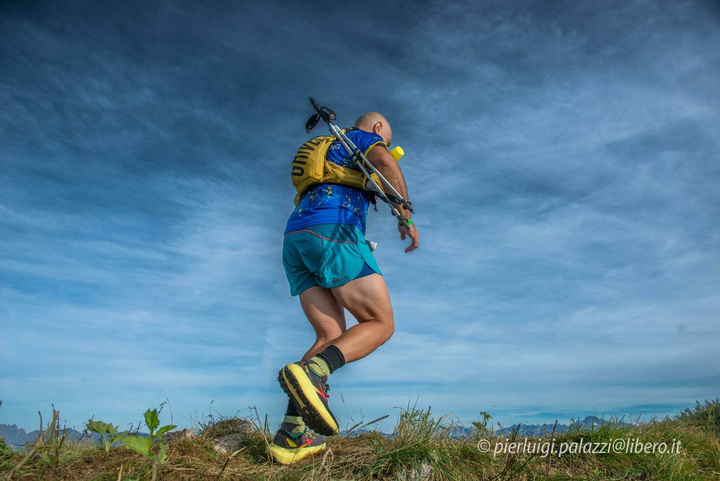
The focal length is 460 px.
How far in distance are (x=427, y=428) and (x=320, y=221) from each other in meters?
1.74

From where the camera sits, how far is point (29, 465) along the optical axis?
2408 millimetres

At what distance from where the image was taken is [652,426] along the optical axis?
15.3ft

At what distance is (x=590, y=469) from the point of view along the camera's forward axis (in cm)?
359

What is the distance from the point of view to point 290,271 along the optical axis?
4180mm

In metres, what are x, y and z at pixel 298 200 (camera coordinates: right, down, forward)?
(-0.57, -0.37, 4.24)

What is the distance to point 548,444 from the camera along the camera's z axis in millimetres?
3861

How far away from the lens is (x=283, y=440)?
126 inches

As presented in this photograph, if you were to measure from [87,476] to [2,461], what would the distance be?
16.7 inches

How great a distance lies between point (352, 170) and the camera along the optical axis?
13.0 feet

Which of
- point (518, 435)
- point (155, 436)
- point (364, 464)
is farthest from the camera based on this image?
point (518, 435)

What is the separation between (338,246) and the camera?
11.9 ft

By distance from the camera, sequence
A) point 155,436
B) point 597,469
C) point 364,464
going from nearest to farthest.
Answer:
point 155,436
point 364,464
point 597,469

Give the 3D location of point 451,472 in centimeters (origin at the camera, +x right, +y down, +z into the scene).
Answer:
(56, 142, 280)

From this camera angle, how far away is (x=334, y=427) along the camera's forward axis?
9.42 feet

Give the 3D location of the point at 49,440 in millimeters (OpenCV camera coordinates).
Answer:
(-1640, 1051, 2418)

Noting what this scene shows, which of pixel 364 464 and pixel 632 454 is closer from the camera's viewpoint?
pixel 364 464

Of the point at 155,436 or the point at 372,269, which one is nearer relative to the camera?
the point at 155,436

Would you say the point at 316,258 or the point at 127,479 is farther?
the point at 316,258

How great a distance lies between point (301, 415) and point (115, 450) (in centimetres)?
139

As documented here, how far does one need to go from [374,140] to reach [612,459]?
3266 mm

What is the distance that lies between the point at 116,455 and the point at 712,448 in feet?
18.0

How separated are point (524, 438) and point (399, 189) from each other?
2.50 meters
